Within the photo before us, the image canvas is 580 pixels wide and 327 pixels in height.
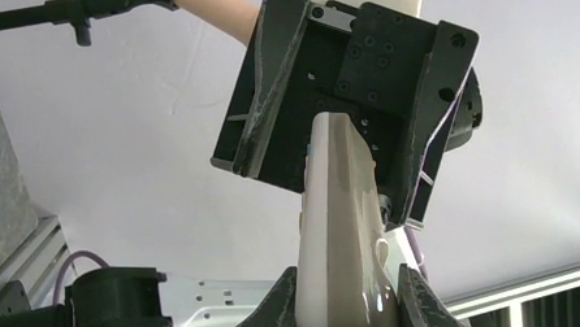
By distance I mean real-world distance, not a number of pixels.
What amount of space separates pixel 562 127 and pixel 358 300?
2.907 feet

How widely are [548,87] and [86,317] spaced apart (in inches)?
28.80

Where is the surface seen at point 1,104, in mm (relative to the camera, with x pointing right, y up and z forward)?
(-358, 72, 760)

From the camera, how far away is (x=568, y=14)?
2.739ft

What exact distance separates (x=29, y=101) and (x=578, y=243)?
0.88 metres

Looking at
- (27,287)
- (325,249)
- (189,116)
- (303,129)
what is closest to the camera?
(325,249)

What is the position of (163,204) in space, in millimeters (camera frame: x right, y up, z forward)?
(-177, -60, 822)

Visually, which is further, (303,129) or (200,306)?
(200,306)

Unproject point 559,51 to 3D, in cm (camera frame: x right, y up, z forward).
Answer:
(42.3, 17.8, 84.6)

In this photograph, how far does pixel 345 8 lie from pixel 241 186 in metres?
0.56

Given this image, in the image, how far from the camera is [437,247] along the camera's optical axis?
0.89 meters

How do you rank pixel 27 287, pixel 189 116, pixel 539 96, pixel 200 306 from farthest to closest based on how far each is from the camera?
pixel 539 96 > pixel 189 116 > pixel 27 287 > pixel 200 306

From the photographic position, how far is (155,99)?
795 mm

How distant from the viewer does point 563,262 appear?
93.0cm

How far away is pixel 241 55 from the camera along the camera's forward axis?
800mm

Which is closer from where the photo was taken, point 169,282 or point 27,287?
point 169,282

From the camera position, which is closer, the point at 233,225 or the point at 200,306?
the point at 200,306

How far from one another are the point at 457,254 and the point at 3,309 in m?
0.65

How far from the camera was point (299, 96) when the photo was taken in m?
0.28

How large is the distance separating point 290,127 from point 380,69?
0.05 meters

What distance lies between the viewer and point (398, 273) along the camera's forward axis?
13.2 centimetres

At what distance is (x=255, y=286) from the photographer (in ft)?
1.90

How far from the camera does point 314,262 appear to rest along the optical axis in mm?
116
